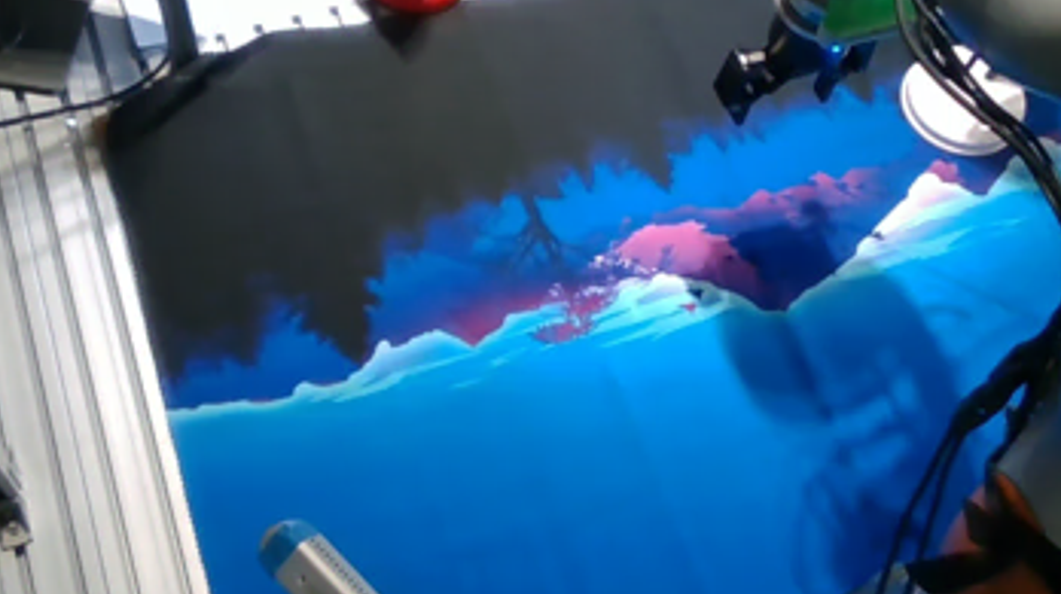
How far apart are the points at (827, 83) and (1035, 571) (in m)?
0.56
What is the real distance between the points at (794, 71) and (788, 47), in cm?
4.1
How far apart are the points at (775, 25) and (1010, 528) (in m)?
0.49
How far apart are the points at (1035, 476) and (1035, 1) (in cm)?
31.3
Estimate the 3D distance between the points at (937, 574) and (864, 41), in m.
0.51
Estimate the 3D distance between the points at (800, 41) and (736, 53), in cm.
6.5
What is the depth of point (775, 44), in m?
1.23
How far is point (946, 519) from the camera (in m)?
0.99
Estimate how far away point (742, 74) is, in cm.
123.6
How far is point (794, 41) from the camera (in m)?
1.20
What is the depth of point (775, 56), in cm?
123.5
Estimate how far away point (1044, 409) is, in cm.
92.3
